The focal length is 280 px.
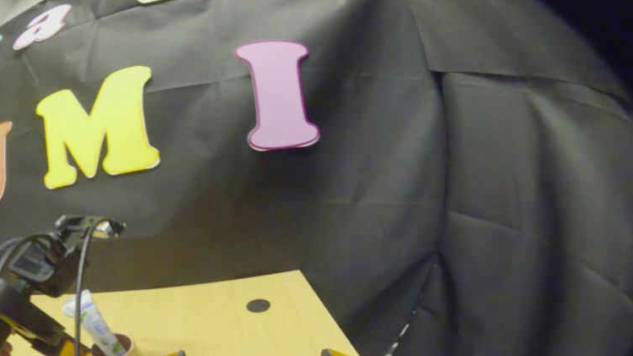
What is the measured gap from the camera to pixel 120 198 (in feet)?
1.70

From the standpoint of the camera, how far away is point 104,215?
1.646 ft

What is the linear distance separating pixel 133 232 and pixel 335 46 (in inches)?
29.11

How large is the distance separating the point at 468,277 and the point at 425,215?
23.1cm

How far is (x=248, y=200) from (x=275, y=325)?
32.3cm

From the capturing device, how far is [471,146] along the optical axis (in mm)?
625

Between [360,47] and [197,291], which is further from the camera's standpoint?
[360,47]

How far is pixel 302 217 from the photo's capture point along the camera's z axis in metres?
0.65

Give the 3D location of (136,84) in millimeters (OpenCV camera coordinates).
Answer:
(-407, -289, 523)

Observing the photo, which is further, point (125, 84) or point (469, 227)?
point (469, 227)

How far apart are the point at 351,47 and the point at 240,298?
0.76 meters

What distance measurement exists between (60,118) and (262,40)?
1.864 feet

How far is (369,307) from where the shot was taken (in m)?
0.74

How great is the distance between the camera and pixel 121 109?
514 mm

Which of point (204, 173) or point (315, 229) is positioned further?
point (315, 229)

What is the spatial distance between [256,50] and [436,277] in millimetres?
859

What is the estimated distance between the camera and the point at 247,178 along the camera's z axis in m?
0.61

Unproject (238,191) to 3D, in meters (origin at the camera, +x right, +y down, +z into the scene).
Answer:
(-0.177, 0.033, 0.602)

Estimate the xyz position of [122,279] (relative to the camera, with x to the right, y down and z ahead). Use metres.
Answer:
(-0.474, 0.267, 0.497)

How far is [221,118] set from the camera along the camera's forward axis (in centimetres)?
58.2

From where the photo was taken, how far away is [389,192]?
2.294ft
